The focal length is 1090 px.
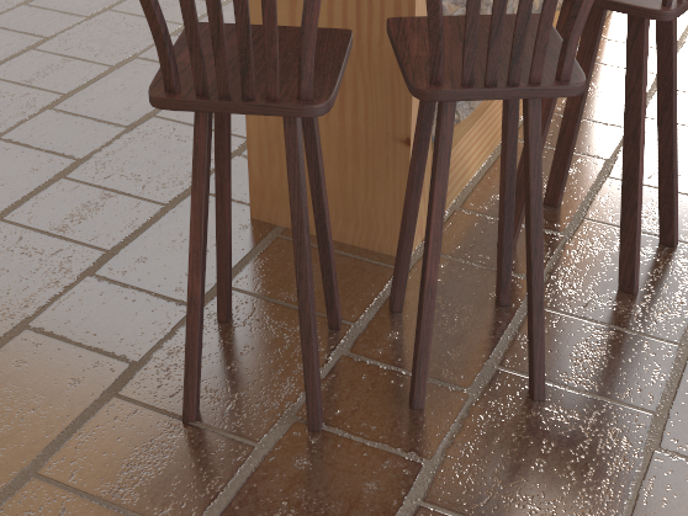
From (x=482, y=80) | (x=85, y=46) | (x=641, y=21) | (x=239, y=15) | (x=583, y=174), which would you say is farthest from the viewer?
(x=85, y=46)

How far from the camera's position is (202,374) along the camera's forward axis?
2.82m

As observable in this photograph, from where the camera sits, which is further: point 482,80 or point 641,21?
point 641,21

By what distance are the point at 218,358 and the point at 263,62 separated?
87 cm

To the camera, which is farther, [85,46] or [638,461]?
[85,46]

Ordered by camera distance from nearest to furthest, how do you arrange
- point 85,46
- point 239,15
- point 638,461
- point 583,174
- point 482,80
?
point 239,15
point 482,80
point 638,461
point 583,174
point 85,46

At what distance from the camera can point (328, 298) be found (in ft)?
9.52

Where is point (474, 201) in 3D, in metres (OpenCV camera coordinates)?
(0.42, -0.18, 3.54)

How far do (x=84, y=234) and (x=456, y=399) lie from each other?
1.32 m

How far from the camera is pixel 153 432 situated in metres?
2.65

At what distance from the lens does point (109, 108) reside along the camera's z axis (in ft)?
13.5

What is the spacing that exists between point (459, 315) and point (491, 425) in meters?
0.44

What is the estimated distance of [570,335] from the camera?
295 cm

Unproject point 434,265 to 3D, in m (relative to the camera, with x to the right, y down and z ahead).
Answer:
(0.21, 0.02, 2.54)

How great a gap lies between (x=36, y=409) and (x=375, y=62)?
4.11 feet

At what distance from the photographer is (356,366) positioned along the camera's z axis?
9.34 feet

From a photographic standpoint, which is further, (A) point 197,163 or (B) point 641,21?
(B) point 641,21

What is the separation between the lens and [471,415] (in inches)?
106

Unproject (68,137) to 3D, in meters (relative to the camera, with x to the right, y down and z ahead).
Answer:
(-0.98, -0.43, 3.91)

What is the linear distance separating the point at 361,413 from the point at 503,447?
13.9 inches

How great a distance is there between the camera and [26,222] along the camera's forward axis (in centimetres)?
344

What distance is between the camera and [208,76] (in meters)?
2.30

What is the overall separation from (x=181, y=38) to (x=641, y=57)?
1.19 m
